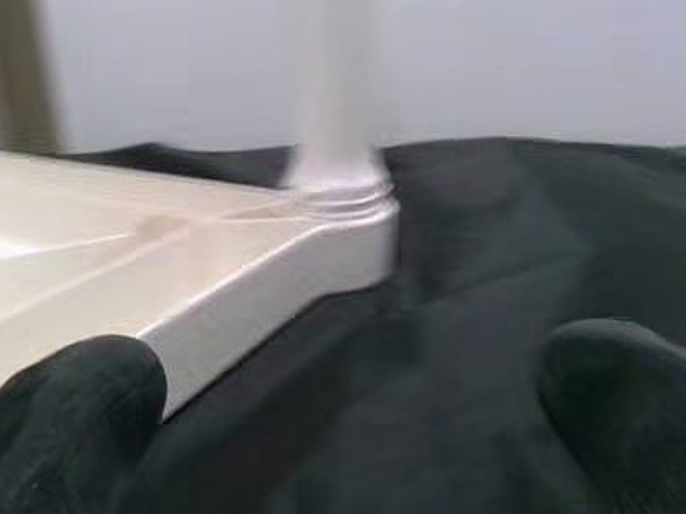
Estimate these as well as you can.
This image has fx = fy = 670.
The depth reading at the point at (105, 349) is eighty-nine millimetres.
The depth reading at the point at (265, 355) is two hundred forty-four millimetres.
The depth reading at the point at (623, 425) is eighty millimetres.
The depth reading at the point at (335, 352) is two hundred fifty-three millimetres.
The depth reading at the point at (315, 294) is two hundred seventy-three millimetres.
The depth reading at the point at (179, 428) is two hundred one millimetres.
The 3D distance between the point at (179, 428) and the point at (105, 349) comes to one hundred twenty-one millimetres.
